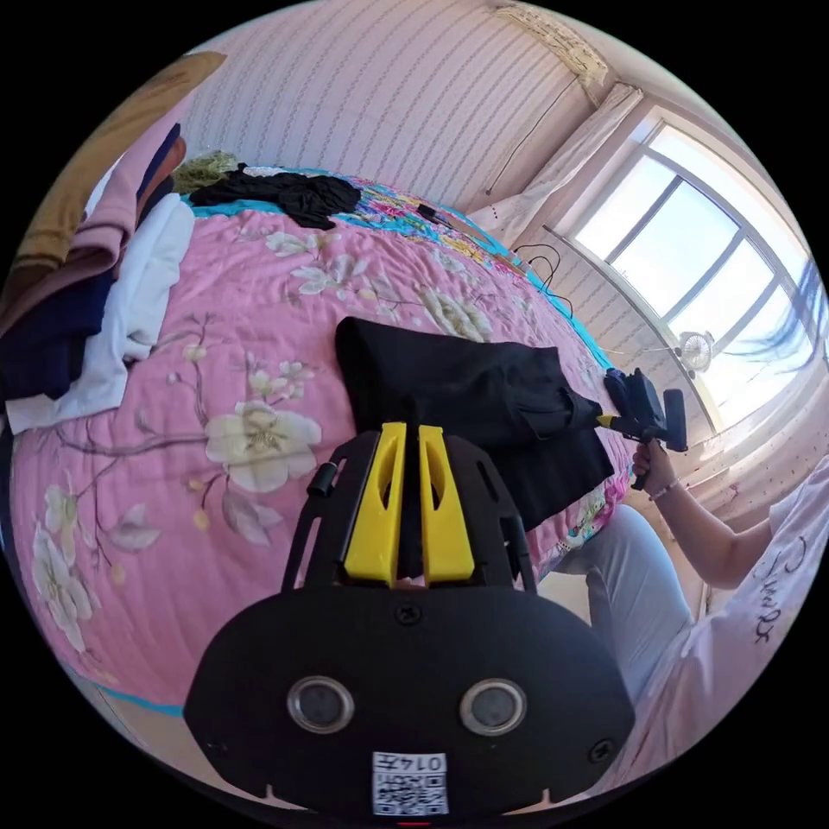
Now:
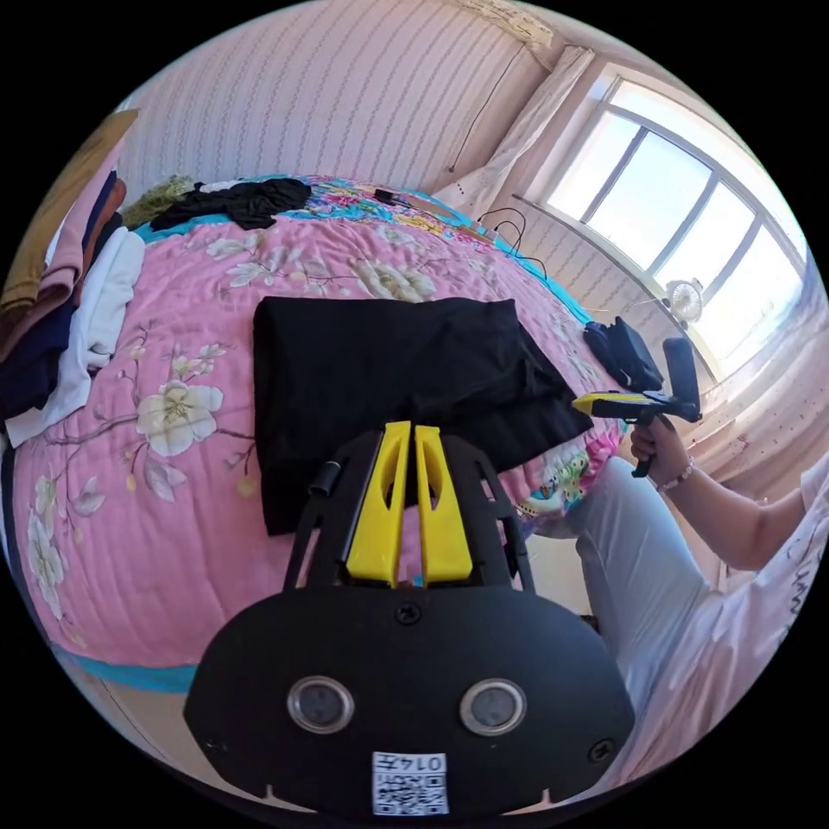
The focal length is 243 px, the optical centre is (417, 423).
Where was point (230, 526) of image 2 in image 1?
hidden
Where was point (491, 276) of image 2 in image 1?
[531, 316]
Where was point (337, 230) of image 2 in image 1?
[397, 247]
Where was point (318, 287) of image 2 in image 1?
[389, 312]
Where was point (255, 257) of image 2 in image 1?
[319, 262]
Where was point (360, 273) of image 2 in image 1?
[425, 301]
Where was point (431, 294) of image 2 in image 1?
[489, 333]
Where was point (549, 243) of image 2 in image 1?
[573, 279]
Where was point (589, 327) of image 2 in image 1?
[609, 374]
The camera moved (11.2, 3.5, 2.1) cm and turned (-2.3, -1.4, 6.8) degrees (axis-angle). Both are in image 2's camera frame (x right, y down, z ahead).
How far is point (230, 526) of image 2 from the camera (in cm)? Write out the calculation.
Same point in image 1: hidden, so can't triangulate
Depth ≈ 15.6 cm
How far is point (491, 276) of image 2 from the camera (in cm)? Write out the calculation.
Same point in image 1: (531, 316)
Lens distortion: too large to triangulate
Depth ≈ 65.5 cm
